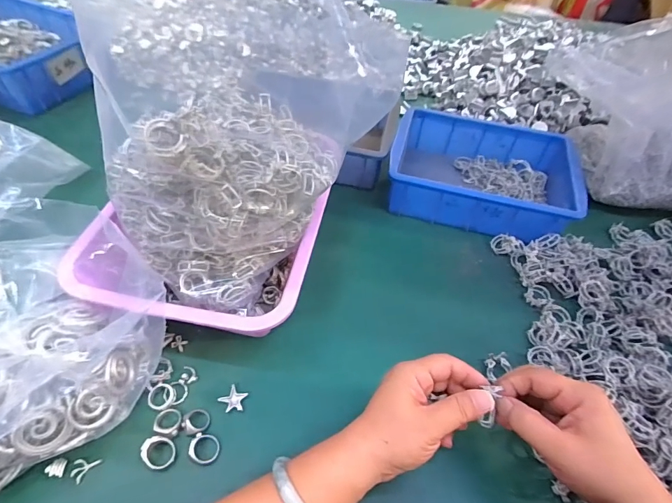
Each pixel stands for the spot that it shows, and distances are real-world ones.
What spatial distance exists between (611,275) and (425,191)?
0.810 ft

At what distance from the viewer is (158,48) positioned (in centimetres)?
71.9

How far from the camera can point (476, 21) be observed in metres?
1.106

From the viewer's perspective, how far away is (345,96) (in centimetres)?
71.7

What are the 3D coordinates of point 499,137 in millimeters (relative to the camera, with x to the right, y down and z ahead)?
(243, -170, 582)

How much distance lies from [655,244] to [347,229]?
383 millimetres

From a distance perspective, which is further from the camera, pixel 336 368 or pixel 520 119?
pixel 520 119

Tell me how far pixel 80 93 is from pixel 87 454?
62.3 centimetres

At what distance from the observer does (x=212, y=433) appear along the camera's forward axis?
347 millimetres

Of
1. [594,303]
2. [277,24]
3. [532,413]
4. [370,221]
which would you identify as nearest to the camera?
[532,413]

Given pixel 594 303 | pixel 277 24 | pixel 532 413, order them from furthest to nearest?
pixel 277 24, pixel 594 303, pixel 532 413

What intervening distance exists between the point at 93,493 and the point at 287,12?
2.556ft

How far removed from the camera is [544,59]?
26.47 inches

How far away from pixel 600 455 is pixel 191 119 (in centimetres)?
34.3

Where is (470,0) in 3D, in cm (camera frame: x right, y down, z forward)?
(71.8, -133.7, 209.4)

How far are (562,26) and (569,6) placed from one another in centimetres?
167.7

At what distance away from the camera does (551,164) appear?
1.830ft

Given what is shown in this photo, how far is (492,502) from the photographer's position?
0.334 metres

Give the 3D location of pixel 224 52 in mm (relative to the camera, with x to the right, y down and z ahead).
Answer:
(-209, -374, 736)

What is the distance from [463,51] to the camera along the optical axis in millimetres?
793

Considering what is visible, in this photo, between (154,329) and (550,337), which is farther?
(550,337)

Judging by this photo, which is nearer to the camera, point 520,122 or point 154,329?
point 154,329

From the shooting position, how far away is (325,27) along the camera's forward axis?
74.7cm
